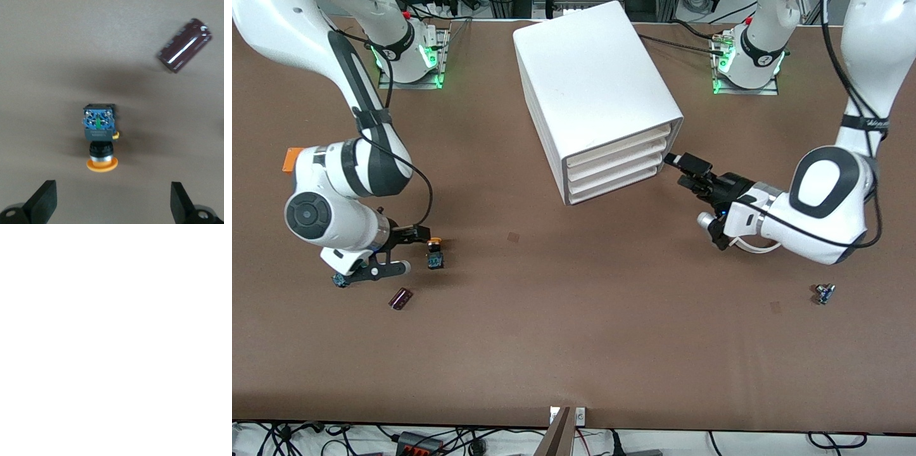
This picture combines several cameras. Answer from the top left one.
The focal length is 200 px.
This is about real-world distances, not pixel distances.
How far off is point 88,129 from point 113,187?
0.107 meters

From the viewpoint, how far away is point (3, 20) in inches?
9.08

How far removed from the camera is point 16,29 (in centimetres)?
23.2

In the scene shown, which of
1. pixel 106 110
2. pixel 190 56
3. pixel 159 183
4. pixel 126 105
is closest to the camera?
pixel 190 56

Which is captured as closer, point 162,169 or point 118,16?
point 118,16

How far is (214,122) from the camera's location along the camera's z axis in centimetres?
23.4

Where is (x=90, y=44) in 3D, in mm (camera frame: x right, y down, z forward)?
(-24, -77, 226)

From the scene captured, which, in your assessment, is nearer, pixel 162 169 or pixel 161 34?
pixel 161 34

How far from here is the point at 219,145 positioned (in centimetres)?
24.1

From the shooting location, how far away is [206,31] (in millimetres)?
185

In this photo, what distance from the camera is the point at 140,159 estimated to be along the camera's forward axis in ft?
0.853

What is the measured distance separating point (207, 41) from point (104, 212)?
268 mm

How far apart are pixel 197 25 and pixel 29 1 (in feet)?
0.593

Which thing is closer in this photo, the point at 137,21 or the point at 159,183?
the point at 137,21

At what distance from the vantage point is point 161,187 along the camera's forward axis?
10.57 inches

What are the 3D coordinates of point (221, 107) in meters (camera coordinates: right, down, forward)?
(0.134, -0.006, 0.227)

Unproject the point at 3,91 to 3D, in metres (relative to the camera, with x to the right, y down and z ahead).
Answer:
(-0.135, -0.025, 0.255)

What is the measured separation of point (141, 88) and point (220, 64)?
0.094 metres

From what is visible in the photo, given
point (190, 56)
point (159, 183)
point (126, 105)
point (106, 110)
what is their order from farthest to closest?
point (159, 183) → point (126, 105) → point (106, 110) → point (190, 56)

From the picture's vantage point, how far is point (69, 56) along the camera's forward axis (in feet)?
0.763

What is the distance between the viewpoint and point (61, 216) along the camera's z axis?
302 millimetres

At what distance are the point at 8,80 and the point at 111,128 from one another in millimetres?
141

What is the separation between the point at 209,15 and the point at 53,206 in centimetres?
23.6
